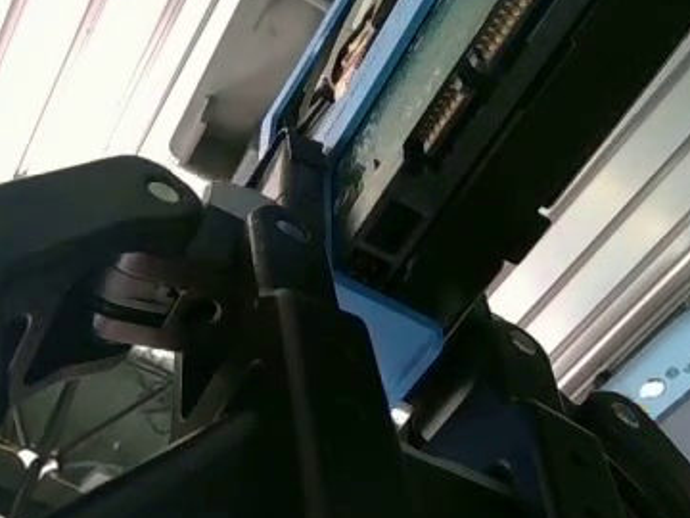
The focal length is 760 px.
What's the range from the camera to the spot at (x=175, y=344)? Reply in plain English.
Close to 109 millimetres.

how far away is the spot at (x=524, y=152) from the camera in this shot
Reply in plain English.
About 119 millimetres.

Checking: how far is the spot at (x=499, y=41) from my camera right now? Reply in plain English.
Estimated at 116 millimetres.

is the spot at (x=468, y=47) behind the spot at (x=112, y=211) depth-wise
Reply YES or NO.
YES

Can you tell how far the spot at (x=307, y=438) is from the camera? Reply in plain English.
75 millimetres, roughly.

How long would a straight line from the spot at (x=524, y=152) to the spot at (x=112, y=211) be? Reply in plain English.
That's roughly 62 millimetres.

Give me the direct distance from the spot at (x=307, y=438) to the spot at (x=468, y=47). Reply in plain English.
That's roughly 71 millimetres.

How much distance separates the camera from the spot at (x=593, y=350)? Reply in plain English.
Approximately 582 millimetres.

